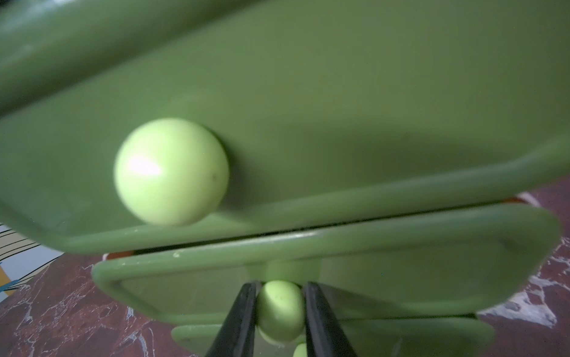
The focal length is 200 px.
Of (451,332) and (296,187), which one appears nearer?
(296,187)

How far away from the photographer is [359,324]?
10.2cm

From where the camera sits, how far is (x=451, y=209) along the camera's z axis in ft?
0.205

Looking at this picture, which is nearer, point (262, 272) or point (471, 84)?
point (471, 84)

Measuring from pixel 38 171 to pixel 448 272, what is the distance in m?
0.148

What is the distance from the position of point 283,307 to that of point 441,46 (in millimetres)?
88

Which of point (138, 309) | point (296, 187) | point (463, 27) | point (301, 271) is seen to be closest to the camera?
point (463, 27)

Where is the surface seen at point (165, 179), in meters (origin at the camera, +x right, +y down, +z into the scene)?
(-0.026, 0.000, 0.044)

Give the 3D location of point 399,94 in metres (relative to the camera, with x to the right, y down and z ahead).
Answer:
(0.026, -0.018, 0.047)

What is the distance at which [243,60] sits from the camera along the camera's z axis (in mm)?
45

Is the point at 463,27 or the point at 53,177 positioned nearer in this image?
the point at 463,27

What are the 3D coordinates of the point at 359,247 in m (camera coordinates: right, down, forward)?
(0.025, 0.022, 0.071)

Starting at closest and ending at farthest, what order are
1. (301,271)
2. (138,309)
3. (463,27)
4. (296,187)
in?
(463,27) → (296,187) → (301,271) → (138,309)

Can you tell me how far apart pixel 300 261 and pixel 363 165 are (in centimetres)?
4.3

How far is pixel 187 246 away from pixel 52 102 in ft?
0.191

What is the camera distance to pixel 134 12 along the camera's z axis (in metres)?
0.041

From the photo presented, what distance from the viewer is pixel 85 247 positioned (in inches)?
3.34

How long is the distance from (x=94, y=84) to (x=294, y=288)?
0.299 feet

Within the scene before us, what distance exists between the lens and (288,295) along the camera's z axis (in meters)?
0.083

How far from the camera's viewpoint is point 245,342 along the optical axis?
6.5 centimetres

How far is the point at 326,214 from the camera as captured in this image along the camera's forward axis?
6.3 centimetres

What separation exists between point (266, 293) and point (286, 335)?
0.016 metres

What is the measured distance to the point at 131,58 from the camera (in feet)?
0.151
